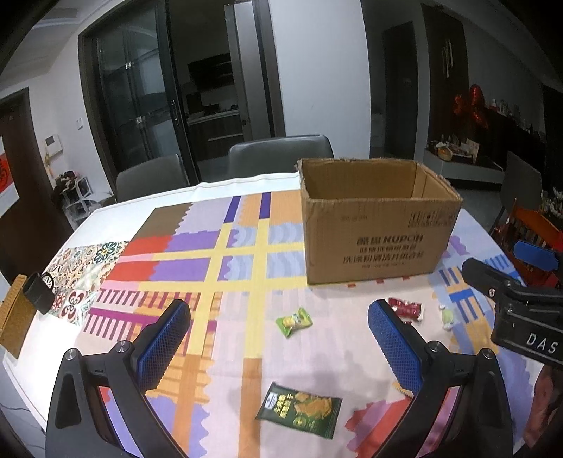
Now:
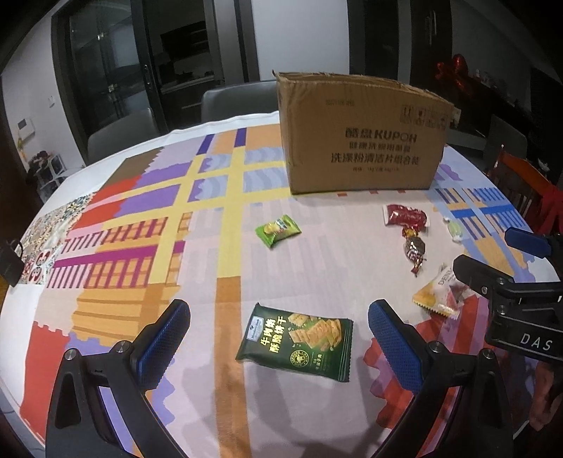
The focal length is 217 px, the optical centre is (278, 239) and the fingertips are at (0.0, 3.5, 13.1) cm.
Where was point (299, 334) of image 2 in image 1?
[301, 407]
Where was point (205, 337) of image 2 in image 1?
[233, 402]
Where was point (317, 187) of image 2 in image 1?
[330, 279]
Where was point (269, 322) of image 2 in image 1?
[281, 397]
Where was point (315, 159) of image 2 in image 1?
[329, 261]
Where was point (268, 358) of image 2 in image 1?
[277, 420]
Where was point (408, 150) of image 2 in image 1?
[414, 247]
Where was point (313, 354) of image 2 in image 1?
[309, 420]
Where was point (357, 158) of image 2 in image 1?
[366, 258]
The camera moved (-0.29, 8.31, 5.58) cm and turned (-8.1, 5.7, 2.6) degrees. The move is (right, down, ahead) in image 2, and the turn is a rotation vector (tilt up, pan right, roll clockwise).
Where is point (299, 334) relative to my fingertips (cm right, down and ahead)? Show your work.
In image 1: (301, 407)
Lens distortion: too large to triangulate
Estimated depth: about 15.7 cm
Right of the camera: about 1.7 cm
Down from the camera: about 7.4 cm
Offset = (right, down, depth) - fingertips = (1.7, 7.4, 15.7) - (0.0, 3.5, 13.1) = (1.7, 3.9, 2.6) cm
Between the fingers? no
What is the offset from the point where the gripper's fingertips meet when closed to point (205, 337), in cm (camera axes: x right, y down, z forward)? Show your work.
In image 1: (233, 402)
Lens distortion: too large to triangulate
Estimated depth: about 16.9 cm
Right of the camera: about -6.4 cm
Down from the camera: about 8.6 cm
Offset = (right, down, depth) - fingertips = (-6.4, 8.6, 16.9) - (0.0, 3.5, 13.1) = (-6.4, 5.1, 3.8) cm
Between the fingers? no
